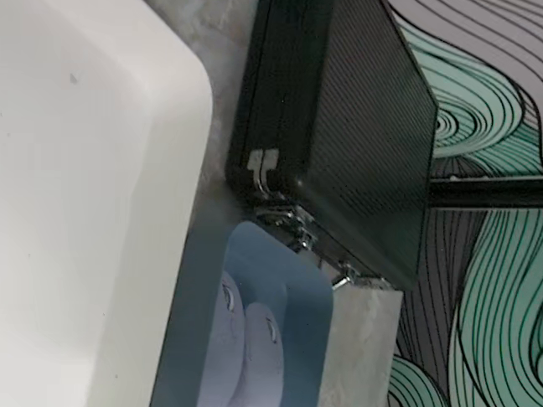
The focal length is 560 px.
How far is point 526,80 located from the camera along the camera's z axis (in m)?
0.694

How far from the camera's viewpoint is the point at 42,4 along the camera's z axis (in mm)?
284

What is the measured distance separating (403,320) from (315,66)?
52.9 cm

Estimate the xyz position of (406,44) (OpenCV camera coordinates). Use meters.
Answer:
(0.116, -0.138, 0.608)

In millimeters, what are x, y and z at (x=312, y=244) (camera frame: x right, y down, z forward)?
(29, 34, 513)

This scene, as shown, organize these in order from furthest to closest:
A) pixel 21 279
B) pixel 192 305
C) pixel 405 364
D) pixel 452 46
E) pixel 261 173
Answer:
pixel 405 364 → pixel 452 46 → pixel 261 173 → pixel 192 305 → pixel 21 279

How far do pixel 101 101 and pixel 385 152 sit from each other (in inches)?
12.20

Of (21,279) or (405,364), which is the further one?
(405,364)

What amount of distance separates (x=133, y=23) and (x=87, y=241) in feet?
0.385

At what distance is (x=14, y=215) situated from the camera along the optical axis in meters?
0.266

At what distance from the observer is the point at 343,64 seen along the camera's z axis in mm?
471

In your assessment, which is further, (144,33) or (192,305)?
(192,305)

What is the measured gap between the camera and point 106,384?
0.312 m

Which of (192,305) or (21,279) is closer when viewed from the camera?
(21,279)

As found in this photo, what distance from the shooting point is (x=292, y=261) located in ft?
1.566

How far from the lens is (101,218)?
32.2 cm

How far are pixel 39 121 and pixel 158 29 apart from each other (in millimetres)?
85

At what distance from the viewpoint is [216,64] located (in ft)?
1.421

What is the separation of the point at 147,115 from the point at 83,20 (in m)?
0.074

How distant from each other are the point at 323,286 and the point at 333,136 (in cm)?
14.3

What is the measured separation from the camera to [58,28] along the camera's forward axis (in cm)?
29.2

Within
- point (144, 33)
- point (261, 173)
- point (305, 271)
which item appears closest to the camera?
point (144, 33)

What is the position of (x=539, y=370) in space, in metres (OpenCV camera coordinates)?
(0.314, 0.199, 0.814)
